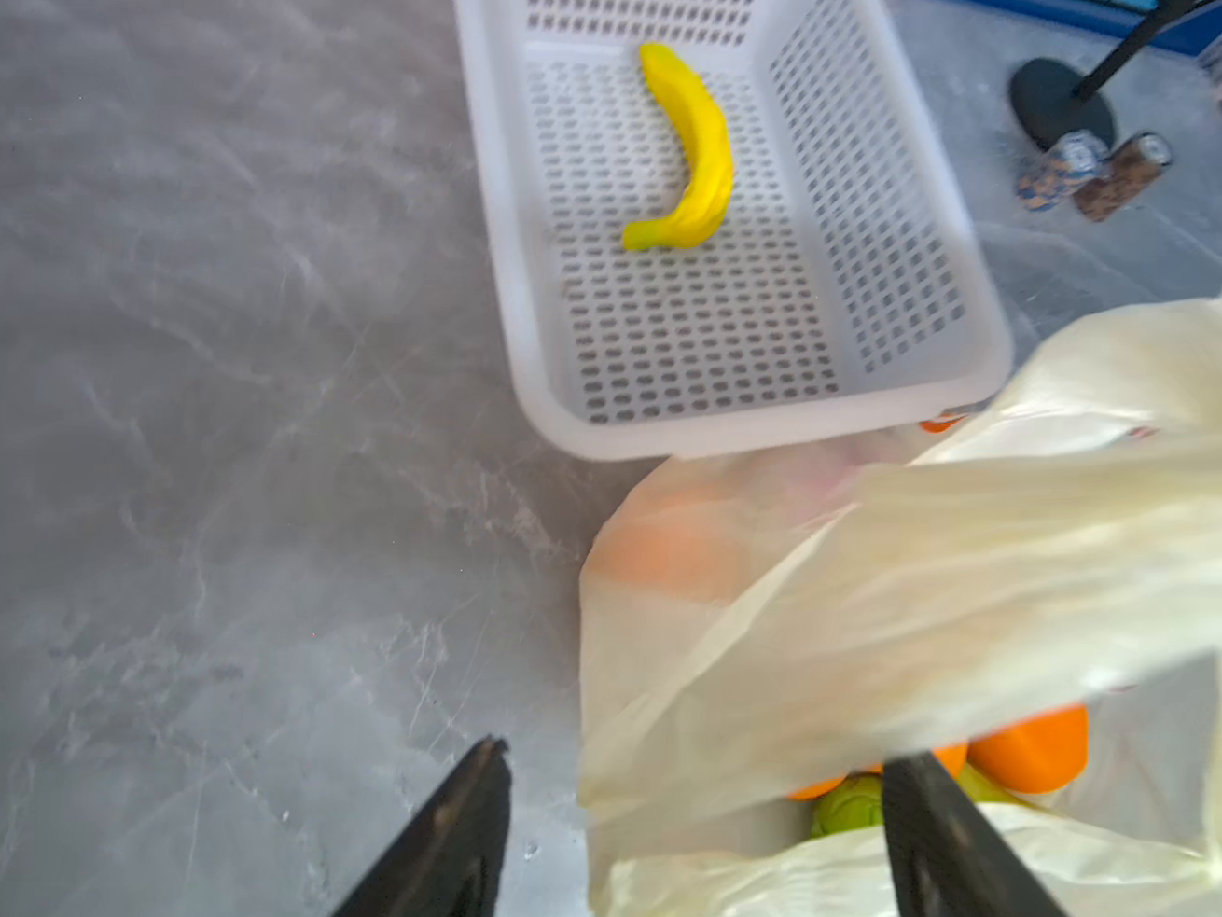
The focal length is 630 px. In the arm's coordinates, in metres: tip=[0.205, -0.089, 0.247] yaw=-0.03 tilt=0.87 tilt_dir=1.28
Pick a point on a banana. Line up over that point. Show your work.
Banana: at (680, 93)
Spot straight below the gripper: (546, 706)
Error right in the image ~ 0.056 m
Error up in the image ~ 0.357 m
Image right, in the arm's axes = (cos(yaw), sin(yaw)) = (cos(-0.03), sin(-0.03)) = (1.000, -0.030)
Image up, in the arm's axes = (-sin(yaw), cos(yaw)) = (0.030, 1.000)
Move = error right * image right + error up * image up = 0.056 * (1.000, -0.030) + 0.357 * (0.030, 1.000) = (0.067, 0.355) m
Goal = tip + move = (0.205, -0.089) + (0.067, 0.355) = (0.272, 0.266) m
Length of the move = sqrt(0.067**2 + 0.355**2) = 0.361 m
Lined up to begin with (within 0.02 m)? 0.361 >= 0.02, so no
